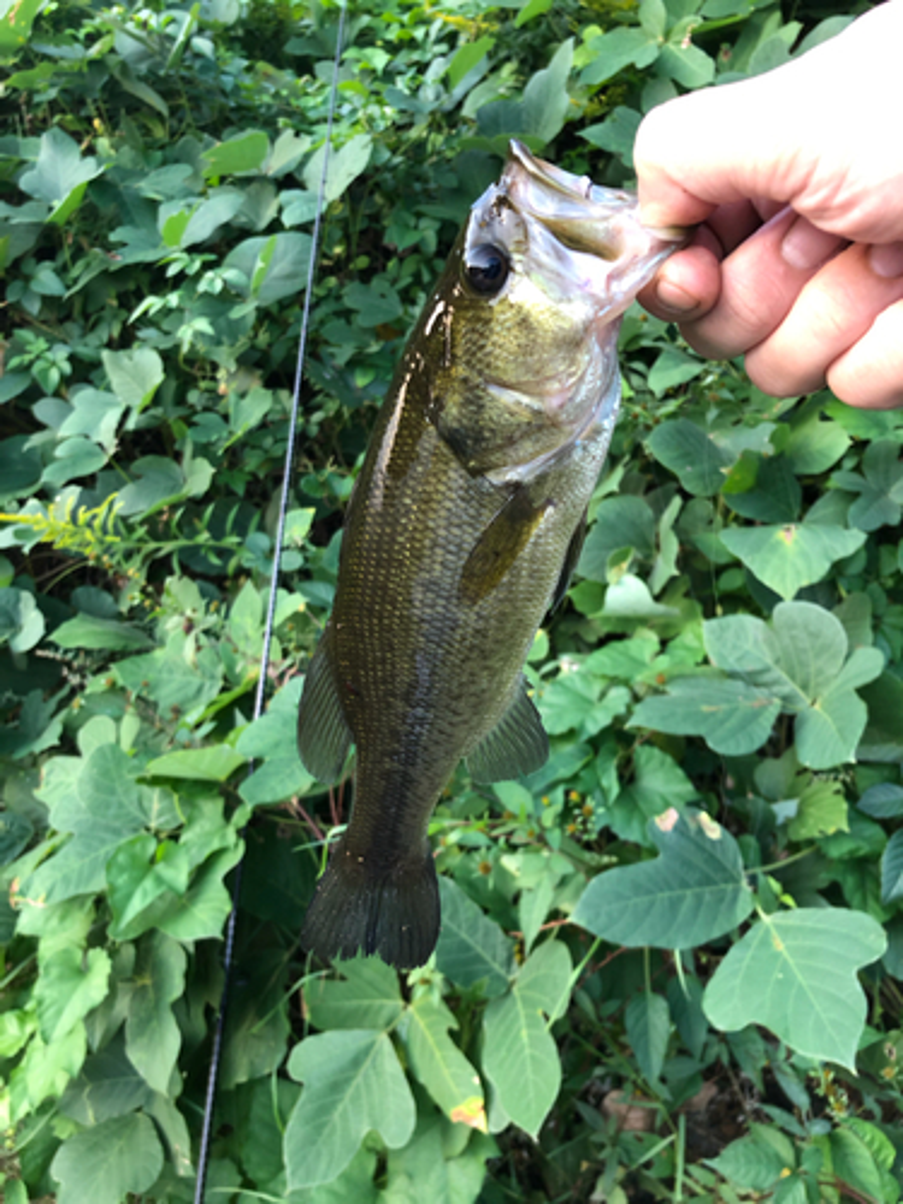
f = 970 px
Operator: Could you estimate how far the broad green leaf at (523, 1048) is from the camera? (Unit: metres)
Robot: 0.425
